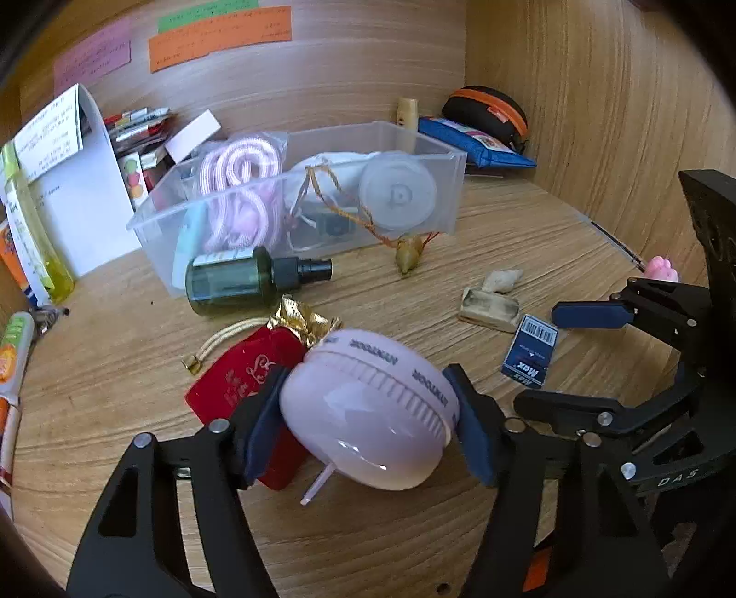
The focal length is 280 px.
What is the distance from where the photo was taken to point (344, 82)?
343 millimetres

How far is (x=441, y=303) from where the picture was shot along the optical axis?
0.184 meters

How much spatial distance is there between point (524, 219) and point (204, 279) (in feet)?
1.030

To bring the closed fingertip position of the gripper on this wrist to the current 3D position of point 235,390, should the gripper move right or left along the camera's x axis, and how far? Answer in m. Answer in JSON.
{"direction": "left", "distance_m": 0.064}

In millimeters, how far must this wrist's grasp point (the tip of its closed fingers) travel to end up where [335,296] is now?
73

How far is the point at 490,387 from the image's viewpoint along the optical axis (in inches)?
5.43

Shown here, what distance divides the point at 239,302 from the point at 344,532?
13.8 centimetres

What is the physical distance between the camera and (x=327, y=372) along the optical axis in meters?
0.080

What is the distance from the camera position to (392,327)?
0.170 metres

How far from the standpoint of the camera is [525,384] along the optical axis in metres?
0.135

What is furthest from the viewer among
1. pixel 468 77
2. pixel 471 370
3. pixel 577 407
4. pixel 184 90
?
pixel 468 77

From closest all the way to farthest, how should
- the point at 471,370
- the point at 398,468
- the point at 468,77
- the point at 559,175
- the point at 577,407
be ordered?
the point at 398,468, the point at 577,407, the point at 471,370, the point at 559,175, the point at 468,77

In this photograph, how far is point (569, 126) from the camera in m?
0.266

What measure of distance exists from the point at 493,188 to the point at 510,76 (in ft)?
0.718

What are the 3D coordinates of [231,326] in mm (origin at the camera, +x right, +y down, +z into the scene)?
(-85, 17, 160)

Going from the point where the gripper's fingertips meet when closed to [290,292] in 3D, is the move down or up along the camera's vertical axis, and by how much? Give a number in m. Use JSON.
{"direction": "up", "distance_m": 0.039}

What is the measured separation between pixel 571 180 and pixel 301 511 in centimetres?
46.6

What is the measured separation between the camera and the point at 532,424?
11.8 cm

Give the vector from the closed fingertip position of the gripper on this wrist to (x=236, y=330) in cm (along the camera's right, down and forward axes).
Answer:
(-8.0, -1.5, 2.9)

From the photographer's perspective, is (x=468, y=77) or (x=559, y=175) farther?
(x=468, y=77)

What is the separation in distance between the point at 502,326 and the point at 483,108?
353mm

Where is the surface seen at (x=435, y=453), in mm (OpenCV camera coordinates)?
(21, 48, 76)

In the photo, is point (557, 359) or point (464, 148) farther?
point (464, 148)

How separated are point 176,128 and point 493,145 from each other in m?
0.446

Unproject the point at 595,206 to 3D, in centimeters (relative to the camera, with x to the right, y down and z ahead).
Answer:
(31.5, -12.7, 28.4)

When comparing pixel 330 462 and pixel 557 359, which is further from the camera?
pixel 557 359

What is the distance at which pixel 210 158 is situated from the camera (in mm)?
196
